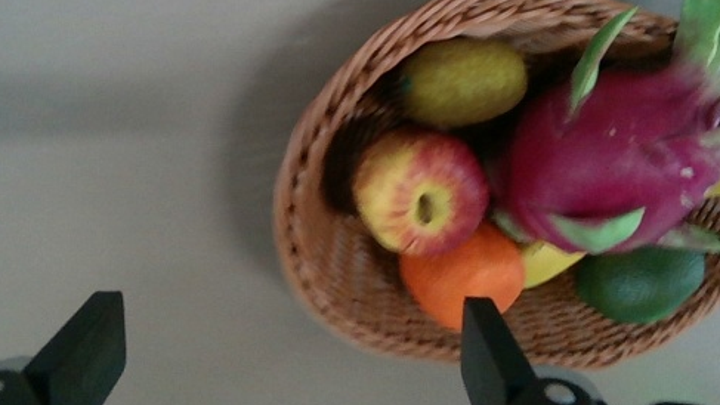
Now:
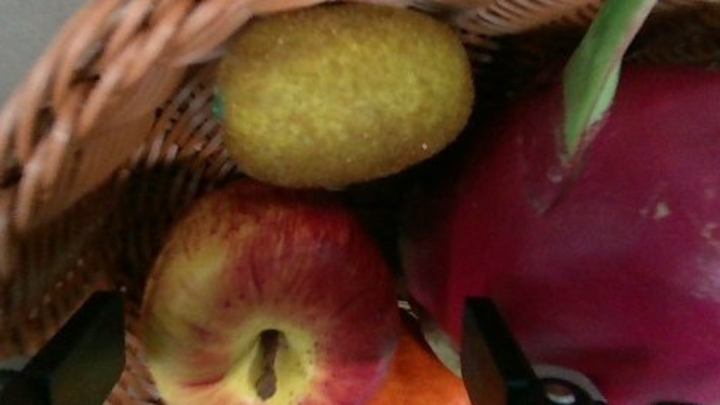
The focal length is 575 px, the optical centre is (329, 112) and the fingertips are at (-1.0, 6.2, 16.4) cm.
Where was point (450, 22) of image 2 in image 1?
[512, 46]
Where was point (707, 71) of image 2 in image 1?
[639, 73]
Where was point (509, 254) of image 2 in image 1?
[543, 156]
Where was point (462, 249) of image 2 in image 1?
[519, 157]
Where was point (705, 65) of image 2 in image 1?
[642, 70]
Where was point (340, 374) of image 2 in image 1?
[460, 214]
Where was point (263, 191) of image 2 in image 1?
[423, 127]
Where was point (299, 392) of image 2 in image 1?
[440, 223]
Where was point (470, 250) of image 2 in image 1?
[524, 157]
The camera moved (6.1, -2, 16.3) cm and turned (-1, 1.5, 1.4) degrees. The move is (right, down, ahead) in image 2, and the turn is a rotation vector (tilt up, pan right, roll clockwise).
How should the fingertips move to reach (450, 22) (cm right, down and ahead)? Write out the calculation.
Match in image 1: (512, 46)
Lens distortion: small
With the camera's turn undone = (512, 46) rotated by (1, -1.5, -1.4) degrees = (494, 32)
Disparity in x = 494 - 450 = 44 px
Pixels from centre = 494 - 329 = 165 px
Depth = (focal length * move right - pixels from centre * move ahead) / disparity = (575 * 6.1 - 165 * 16.3) / 44 = (3507.5 - 2689.5) / 44 = 818 / 44 = 18.6 cm
Right of the camera = (x - centre x) * depth / focal length = (450 - 329) * 18.6 / 575 = 3.9 cm
Down from the camera = (y - centre y) * depth / focal length = (22 - 112) * 18.6 / 575 = -2.9 cm
Offset = (right, down, depth) - fingertips = (3.9, -2.9, 18.6) - (-1.0, 6.2, 16.4) = (4.9, -9.1, 2.2) cm
Would the fingertips close on that exact spot? no
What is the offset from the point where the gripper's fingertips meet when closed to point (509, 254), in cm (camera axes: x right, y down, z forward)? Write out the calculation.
Match in image 1: (543, 156)
Lens distortion: small
With the camera's turn undone = (543, 156) rotated by (1, -1.5, -1.4) degrees = (527, 141)
Disparity in y = 141 - 254 = -113 px
Pixels from centre = 141 - 112 = 29 px
Depth = (focal length * move down - pixels from centre * move ahead) / disparity = (575 * (-2) - 29 * 16.3) / (-113) = (-1150 - 472.7) / (-113) = -1622.7 / (-113) = 14.4 cm
Right of the camera = (x - centre x) * depth / focal length = (509 - 329) * 14.4 / 575 = 4.5 cm
Down from the camera = (y - centre y) * depth / focal length = (254 - 112) * 14.4 / 575 = 3.6 cm
Offset = (right, down, depth) - fingertips = (4.5, 3.6, 14.4) - (-1.0, 6.2, 16.4) = (5.5, -2.6, -2.0) cm
Would the fingertips close on that exact spot? no
